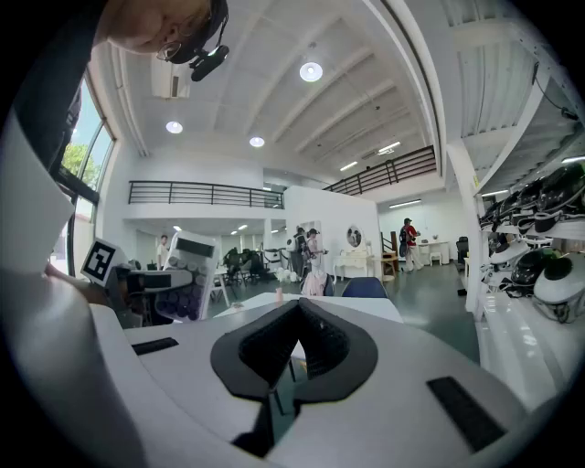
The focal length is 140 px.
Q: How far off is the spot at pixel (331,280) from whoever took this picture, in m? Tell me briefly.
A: About 1.5 m.
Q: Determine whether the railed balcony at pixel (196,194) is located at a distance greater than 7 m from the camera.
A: no
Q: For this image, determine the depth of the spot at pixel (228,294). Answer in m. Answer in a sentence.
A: It's 3.1 m away.
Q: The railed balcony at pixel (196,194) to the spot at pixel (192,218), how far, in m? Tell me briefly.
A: About 0.9 m apart.
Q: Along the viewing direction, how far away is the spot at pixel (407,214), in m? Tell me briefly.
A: Roughly 4.2 m.
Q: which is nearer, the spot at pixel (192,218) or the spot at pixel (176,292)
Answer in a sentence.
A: That's the spot at pixel (176,292).
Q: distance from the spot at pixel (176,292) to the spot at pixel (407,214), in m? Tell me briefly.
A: About 5.9 m apart.
